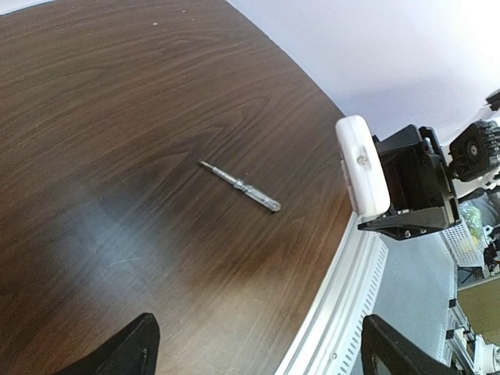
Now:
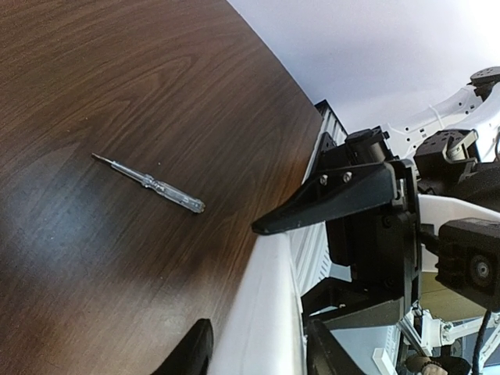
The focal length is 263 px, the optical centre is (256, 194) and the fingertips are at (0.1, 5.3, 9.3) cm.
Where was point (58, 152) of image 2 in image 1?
[173, 157]
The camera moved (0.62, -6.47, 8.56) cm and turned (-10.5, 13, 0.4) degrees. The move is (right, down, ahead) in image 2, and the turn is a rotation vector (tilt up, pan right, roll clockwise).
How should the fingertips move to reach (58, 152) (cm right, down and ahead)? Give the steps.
Match in image 1: (173, 157)
Lens distortion: too large to triangulate
Depth ≈ 19.3 cm
Right of the camera ≈ -18.2 cm
Down from the camera ≈ -3.9 cm
Offset = (right, down, depth) - fingertips = (-18.2, -3.9, 19.3) - (0.1, 5.3, 9.3) = (-18.3, -9.2, 10.0) cm
Would closing now pinch that exact spot? no
